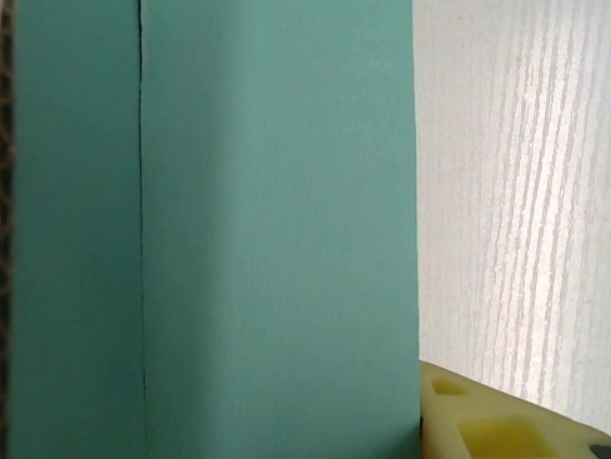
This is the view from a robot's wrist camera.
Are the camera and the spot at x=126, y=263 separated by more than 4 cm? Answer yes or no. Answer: Yes.
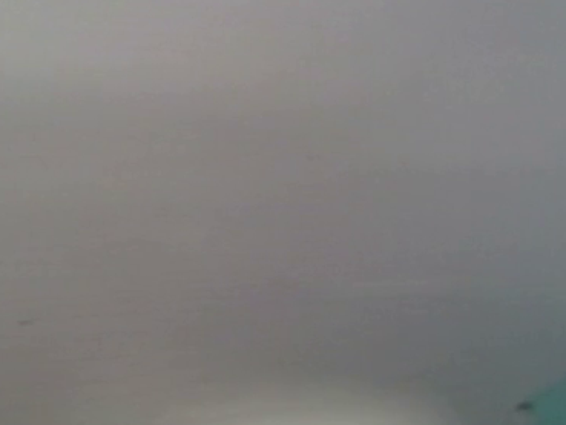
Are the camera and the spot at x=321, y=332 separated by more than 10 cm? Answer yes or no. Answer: Yes.
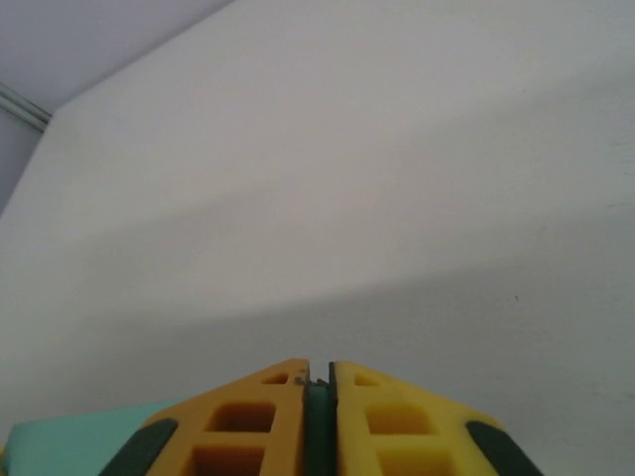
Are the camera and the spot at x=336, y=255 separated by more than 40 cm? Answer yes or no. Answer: No.
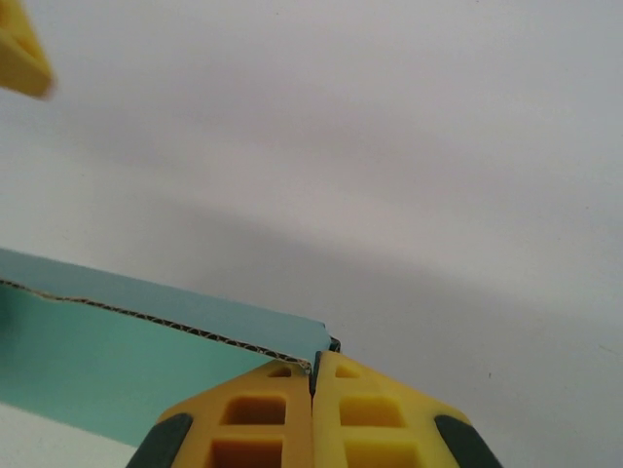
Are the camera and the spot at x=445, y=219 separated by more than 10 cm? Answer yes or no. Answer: Yes.
